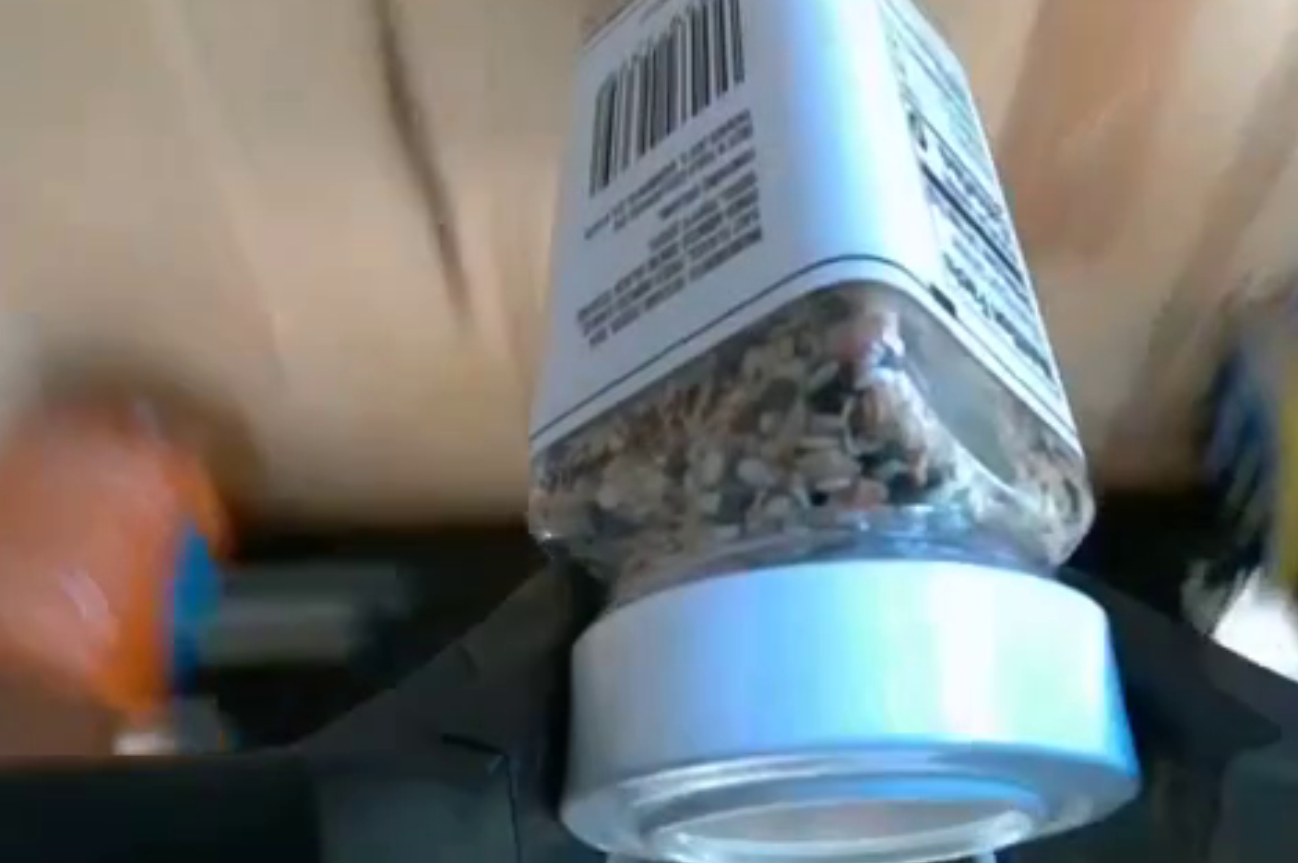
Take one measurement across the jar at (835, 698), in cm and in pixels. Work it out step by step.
True size ≈ 4.2 cm
Endpoints: (572, 751), (1107, 644)
Size in pixels = √((1107 − 572)² + (751 − 644)²) = 546 px
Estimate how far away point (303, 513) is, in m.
0.21
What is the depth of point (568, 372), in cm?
9.0
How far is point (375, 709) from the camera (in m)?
0.07
